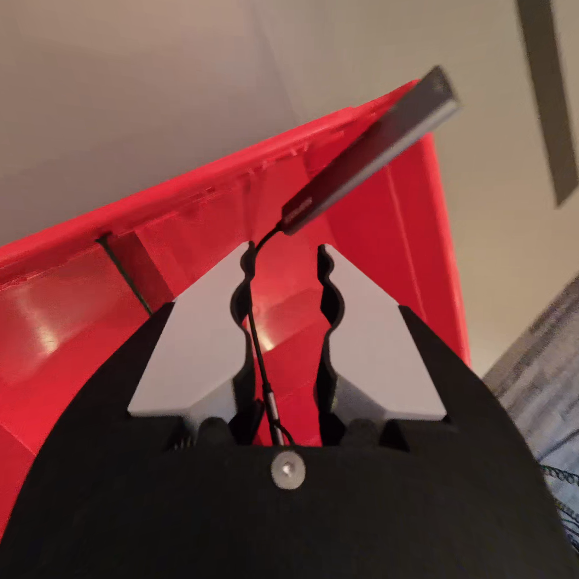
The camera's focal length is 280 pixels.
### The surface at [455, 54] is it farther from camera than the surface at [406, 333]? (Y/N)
Y

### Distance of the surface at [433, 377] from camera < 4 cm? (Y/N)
N

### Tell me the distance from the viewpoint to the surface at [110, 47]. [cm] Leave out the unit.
15

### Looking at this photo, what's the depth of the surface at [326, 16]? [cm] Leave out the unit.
19

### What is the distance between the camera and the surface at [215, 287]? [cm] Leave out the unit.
10

